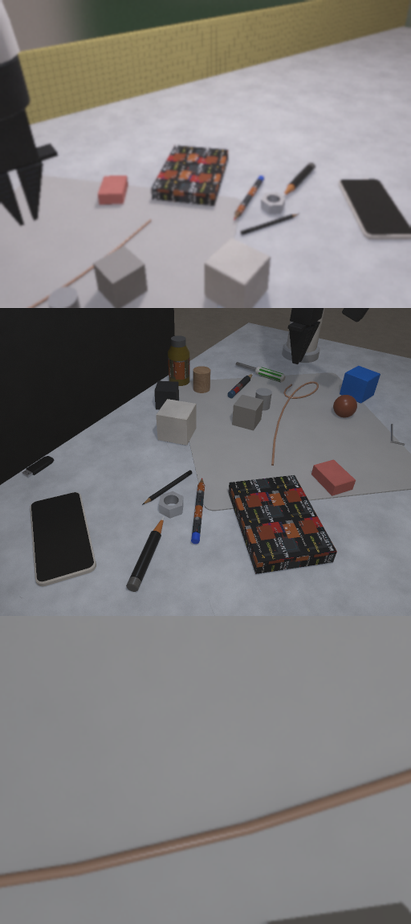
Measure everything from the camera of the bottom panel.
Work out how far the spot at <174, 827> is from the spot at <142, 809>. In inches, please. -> About 0.4 inches.
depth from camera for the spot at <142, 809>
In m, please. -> About 0.207 metres.
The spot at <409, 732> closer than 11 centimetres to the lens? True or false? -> False.
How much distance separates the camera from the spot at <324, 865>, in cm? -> About 22.0 centimetres.
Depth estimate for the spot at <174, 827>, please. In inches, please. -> About 8.3 inches.
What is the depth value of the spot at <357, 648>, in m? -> About 0.203 metres.
